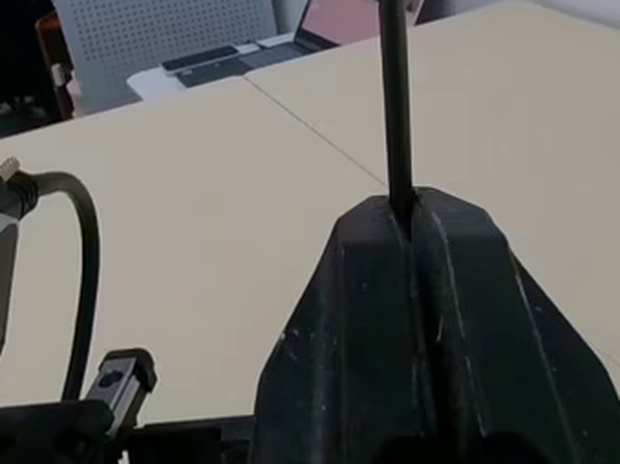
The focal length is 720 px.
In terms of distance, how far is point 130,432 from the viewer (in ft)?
0.583

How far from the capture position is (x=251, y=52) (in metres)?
1.283

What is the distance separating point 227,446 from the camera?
171 millimetres

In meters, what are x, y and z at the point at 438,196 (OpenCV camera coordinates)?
(0.016, -0.004, 0.089)

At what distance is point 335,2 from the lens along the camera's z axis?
1.220m

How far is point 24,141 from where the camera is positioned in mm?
718

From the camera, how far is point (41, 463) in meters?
0.148

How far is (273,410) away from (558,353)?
0.087ft

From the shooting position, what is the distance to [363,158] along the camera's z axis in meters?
0.586

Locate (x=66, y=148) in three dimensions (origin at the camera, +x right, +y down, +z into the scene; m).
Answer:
(-0.231, -0.079, 0.684)

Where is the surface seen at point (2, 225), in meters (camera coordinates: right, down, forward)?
(-0.057, -0.001, 0.134)

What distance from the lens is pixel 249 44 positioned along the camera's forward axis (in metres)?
1.324

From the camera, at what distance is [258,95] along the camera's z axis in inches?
29.08
